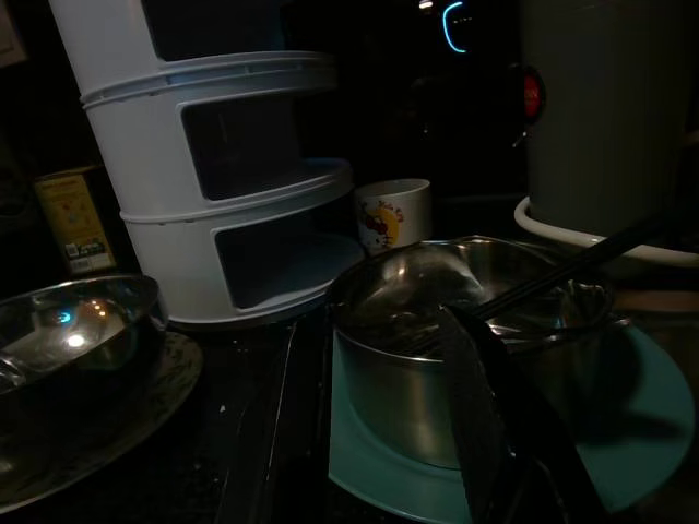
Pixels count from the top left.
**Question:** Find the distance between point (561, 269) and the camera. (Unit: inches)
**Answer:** It's 9.5 inches away.

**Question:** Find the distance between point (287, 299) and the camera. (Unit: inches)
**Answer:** It's 15.9 inches away.

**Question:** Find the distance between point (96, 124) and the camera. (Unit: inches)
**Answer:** It's 14.9 inches away.

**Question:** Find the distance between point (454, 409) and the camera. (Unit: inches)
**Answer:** It's 3.5 inches away.

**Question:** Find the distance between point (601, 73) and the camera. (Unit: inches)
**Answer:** It's 12.7 inches away.

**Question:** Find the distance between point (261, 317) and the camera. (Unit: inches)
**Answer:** It's 15.5 inches away.

